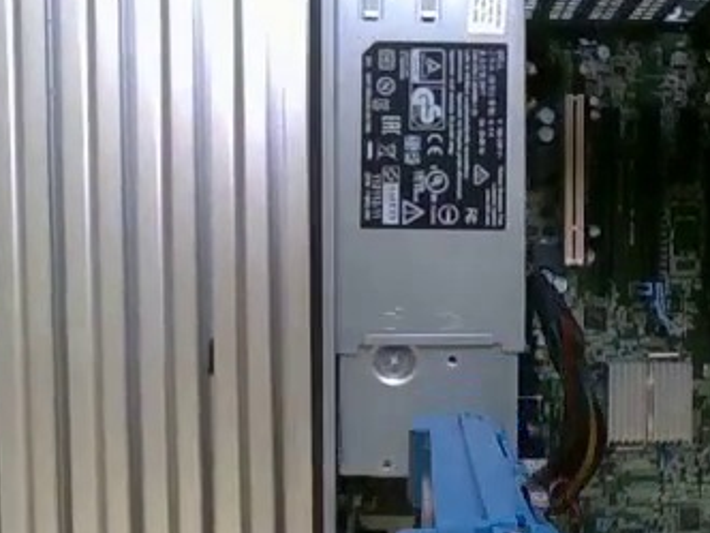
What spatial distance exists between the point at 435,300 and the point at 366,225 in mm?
35

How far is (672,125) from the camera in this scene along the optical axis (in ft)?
1.449

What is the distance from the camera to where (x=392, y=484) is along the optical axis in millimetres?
319

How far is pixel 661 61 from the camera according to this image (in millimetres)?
445

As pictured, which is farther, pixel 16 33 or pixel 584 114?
pixel 16 33

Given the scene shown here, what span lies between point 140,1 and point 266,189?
12.5 cm

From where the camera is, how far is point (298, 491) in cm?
47.2

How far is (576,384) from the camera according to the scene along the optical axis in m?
0.368

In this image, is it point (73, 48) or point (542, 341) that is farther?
point (73, 48)

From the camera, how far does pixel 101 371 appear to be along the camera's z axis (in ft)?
1.583

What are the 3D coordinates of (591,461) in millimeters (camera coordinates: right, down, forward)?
(107, 88, 371)

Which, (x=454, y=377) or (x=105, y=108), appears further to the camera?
(x=105, y=108)

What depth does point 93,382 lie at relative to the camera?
1.574 feet

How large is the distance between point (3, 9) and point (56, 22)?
3.0 centimetres

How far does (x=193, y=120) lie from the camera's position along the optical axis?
48.3cm

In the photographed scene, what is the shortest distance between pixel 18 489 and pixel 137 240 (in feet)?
0.508

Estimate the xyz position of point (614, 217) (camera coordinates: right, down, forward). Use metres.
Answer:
(0.136, -0.026, 0.440)

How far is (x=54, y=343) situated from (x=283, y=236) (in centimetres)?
14.2

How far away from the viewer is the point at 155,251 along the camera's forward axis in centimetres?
48.0

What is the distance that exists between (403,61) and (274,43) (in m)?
0.199

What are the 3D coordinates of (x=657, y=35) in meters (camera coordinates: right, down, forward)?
(0.159, -0.121, 0.446)

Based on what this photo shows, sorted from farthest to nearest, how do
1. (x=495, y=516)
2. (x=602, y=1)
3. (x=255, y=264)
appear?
(x=255, y=264) → (x=602, y=1) → (x=495, y=516)

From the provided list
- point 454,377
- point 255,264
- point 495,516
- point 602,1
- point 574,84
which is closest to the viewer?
point 495,516
